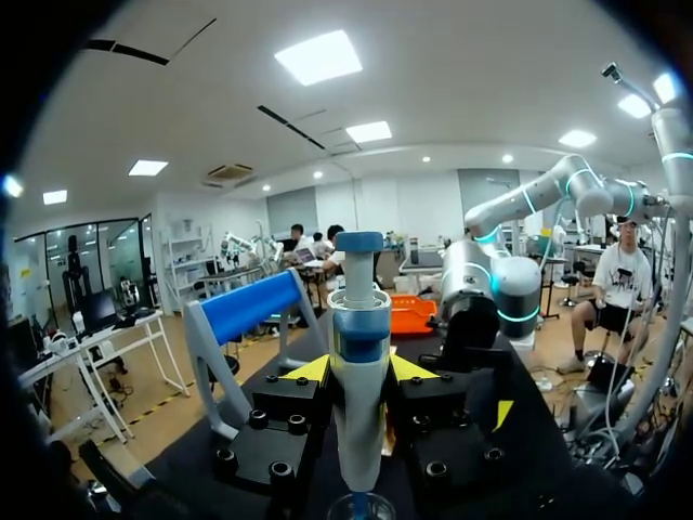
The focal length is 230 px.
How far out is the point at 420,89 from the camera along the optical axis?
1839mm

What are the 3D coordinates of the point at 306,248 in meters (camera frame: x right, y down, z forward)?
(-0.703, -0.314, 3.129)

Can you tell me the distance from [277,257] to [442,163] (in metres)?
3.905

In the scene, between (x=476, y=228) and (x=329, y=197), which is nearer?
(x=476, y=228)

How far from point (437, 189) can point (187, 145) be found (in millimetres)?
5127

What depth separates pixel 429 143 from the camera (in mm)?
3455

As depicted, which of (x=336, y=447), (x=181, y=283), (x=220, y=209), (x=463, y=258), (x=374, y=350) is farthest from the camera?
(x=220, y=209)

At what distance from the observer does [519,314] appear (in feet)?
1.120

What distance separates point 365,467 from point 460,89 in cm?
290.5

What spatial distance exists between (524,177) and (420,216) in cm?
312.0

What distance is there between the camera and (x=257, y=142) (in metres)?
2.708

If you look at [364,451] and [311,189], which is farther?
[311,189]

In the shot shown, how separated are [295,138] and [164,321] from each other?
397.0 centimetres

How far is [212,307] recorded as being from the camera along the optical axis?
28.2 centimetres

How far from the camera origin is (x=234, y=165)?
3315mm

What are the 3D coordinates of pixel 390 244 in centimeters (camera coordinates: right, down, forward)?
(60.9, -50.5, 426.0)

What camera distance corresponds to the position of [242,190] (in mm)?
4683

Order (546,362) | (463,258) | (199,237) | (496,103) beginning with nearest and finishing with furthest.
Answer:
(463,258) < (546,362) < (496,103) < (199,237)

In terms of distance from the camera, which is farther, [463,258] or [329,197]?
[329,197]

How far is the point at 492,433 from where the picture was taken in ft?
0.872

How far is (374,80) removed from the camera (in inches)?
66.90

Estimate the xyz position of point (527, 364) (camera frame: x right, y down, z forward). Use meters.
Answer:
(1.330, 0.730, 1.327)

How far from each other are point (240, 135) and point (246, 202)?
3534 millimetres
